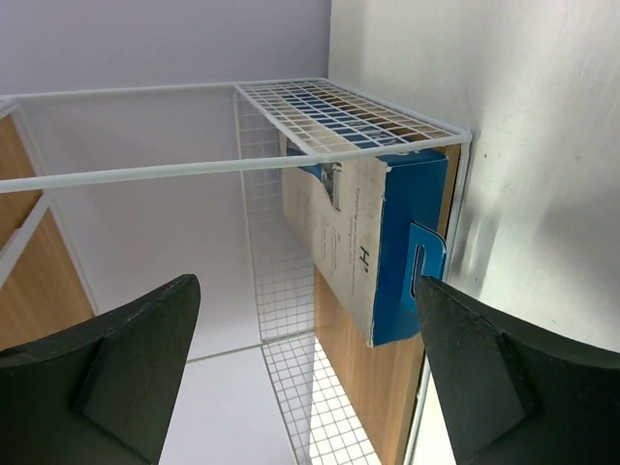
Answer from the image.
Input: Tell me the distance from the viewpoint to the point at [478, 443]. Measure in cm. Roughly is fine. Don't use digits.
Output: Nine centimetres.
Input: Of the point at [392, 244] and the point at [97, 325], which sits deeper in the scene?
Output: The point at [392, 244].
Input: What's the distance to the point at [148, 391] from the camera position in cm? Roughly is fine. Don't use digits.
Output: Ten centimetres.
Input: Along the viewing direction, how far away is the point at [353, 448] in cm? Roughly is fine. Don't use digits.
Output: Forty-four centimetres.
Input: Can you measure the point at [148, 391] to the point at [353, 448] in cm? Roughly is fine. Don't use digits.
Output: Forty-one centimetres.
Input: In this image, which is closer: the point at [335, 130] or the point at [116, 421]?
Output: The point at [116, 421].
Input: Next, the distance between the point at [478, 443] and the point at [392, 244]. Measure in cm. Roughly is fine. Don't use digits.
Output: Eleven centimetres.
